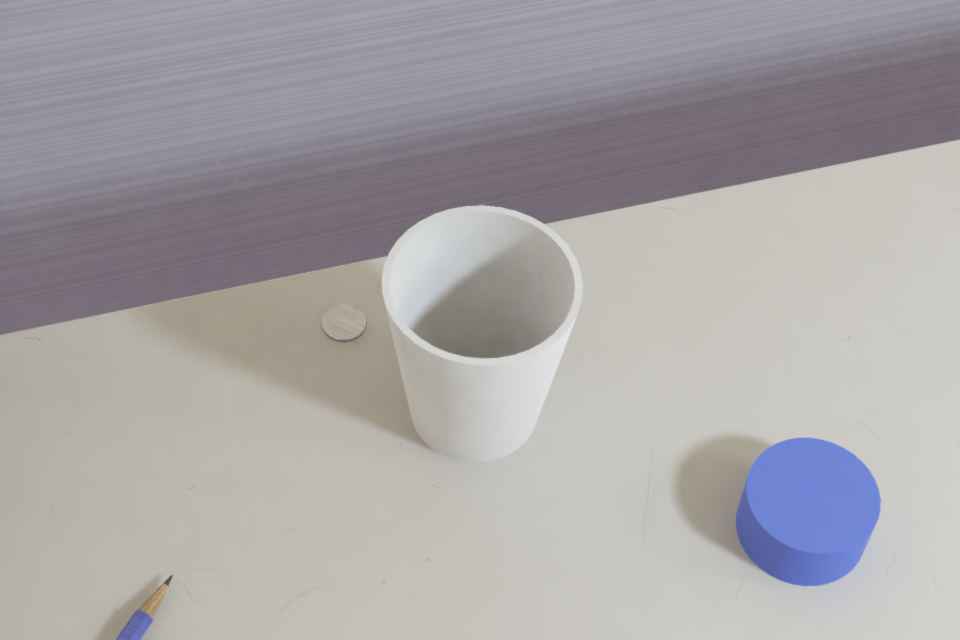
true length of the cup = 0.103m
distance camera to the cylinder = 0.671m
width of the coin = 0.019m
3D dist the cup seen at <482, 312> to the cylinder seen at <807, 511> = 0.156m
breadth of the cup = 0.072m
gripper opening for the cylinder = 0.051m
